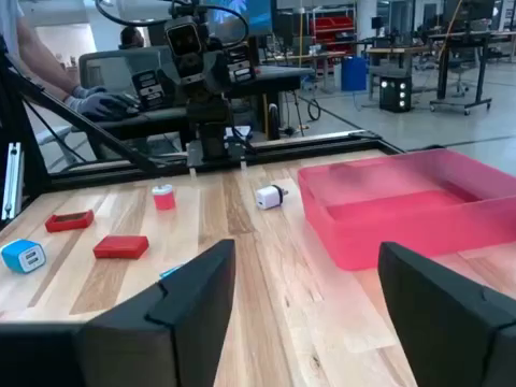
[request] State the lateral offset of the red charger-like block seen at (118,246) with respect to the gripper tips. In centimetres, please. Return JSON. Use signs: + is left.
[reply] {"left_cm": 21.9}
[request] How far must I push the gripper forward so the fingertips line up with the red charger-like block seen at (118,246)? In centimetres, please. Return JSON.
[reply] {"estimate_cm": 31.0}
